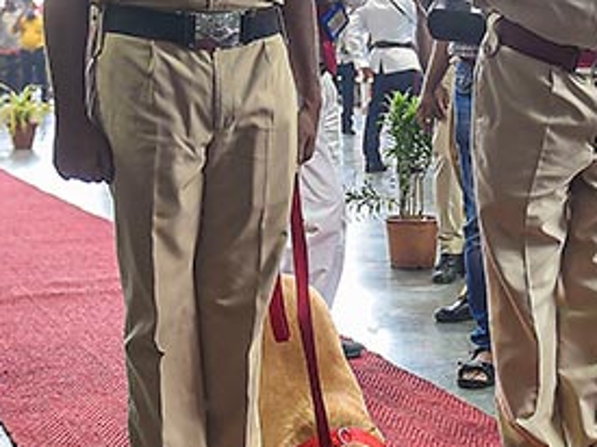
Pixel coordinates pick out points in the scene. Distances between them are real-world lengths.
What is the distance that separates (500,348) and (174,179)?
0.86 metres

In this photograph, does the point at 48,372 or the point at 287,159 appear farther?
the point at 48,372

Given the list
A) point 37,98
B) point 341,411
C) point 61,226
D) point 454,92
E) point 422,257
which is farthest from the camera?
point 37,98

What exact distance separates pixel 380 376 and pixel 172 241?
1.96 meters

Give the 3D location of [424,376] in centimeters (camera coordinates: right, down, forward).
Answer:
(41, 49, 443)

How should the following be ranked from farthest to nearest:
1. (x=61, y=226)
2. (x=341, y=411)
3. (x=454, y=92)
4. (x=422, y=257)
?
(x=61, y=226) → (x=422, y=257) → (x=454, y=92) → (x=341, y=411)

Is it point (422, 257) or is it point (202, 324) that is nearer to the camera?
point (202, 324)

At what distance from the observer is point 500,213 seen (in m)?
2.89

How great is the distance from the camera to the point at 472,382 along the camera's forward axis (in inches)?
168

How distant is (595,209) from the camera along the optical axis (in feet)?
9.63

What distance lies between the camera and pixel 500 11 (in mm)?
2856

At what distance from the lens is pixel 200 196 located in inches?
103

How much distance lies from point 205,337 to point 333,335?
1.85 ft

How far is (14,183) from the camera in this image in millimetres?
9585

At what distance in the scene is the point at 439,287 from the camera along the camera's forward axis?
232 inches

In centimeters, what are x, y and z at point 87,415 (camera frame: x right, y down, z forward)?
(-60, 55, 392)

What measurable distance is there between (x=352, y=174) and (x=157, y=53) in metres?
8.03

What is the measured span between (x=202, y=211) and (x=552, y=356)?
853 mm

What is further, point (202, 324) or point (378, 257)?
point (378, 257)

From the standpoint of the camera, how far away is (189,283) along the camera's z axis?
264 centimetres

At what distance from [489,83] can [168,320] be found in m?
0.87

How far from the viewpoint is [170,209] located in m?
2.55

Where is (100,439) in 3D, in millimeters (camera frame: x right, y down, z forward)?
(-534, 581, 3689)
